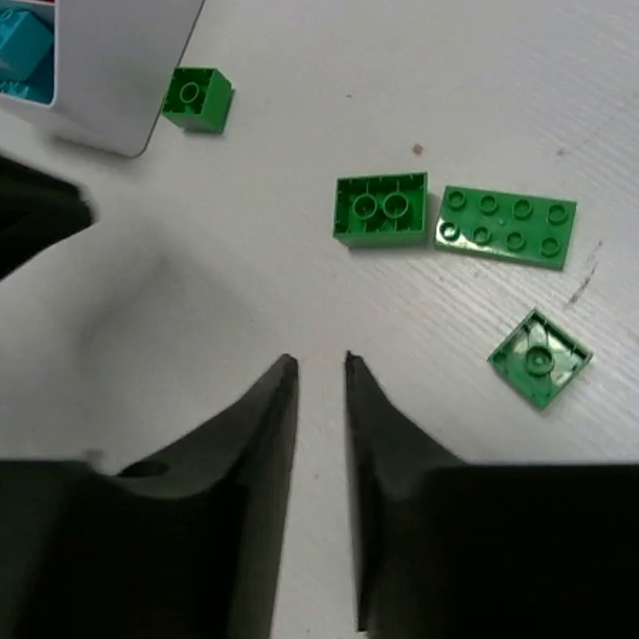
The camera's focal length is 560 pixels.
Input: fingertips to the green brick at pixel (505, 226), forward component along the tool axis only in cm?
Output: 11.8
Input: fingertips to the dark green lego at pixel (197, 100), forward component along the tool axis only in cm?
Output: 22.5
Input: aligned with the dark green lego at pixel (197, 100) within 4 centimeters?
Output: no
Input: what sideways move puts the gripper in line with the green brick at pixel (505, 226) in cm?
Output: right by 8.2
